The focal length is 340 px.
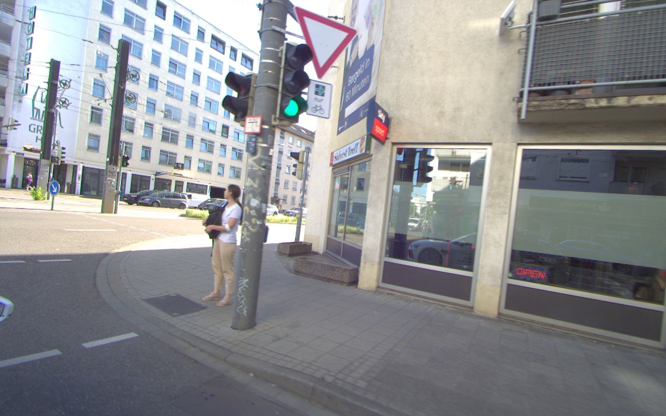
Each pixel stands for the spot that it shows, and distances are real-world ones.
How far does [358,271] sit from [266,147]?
11.5 feet

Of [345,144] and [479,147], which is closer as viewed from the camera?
[479,147]

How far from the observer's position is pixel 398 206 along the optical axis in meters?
6.16

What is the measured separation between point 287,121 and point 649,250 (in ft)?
17.6

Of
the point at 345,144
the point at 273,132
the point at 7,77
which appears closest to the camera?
the point at 273,132

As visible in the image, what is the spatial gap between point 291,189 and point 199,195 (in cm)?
2409

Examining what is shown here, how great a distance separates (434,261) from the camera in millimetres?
6151

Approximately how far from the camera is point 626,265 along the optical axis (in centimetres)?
464

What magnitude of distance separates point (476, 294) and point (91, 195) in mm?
43184

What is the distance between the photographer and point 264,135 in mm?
3892

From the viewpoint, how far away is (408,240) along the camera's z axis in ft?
20.5

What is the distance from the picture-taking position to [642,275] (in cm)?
525

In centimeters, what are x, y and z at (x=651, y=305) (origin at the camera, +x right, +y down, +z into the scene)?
(490, 131, 529)

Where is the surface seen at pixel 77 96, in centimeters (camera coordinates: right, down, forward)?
(-2649, -1200, 3528)

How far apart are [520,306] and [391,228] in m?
2.34

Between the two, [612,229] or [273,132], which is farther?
[612,229]

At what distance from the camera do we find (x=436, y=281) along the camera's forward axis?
5705mm

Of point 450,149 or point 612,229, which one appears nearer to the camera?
point 612,229

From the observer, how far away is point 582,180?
22.5 metres

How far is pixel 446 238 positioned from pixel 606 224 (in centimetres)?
214

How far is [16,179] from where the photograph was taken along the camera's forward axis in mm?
31913

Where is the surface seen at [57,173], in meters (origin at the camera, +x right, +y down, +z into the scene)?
(-31.58, -4.84, 38.97)

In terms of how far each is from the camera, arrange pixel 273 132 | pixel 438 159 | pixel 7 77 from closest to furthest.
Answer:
pixel 273 132 → pixel 438 159 → pixel 7 77
